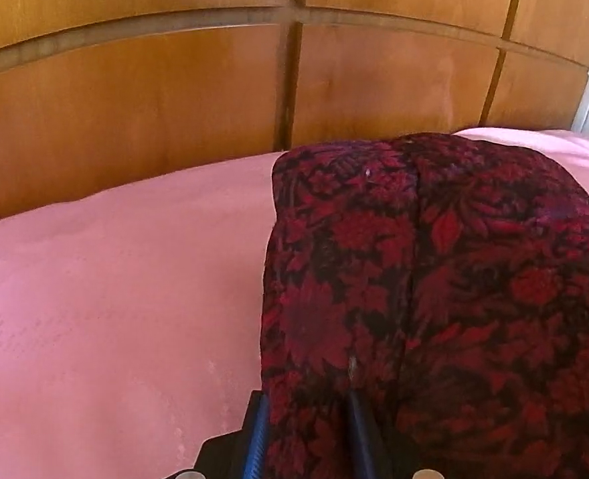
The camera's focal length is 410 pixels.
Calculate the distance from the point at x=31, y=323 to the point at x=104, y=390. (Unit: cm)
9.1

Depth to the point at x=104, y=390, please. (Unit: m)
0.188

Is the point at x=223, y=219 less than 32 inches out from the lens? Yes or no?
Yes.

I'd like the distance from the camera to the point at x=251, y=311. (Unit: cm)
24.6

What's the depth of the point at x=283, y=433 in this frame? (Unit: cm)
11.2

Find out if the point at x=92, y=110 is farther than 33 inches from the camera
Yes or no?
No.

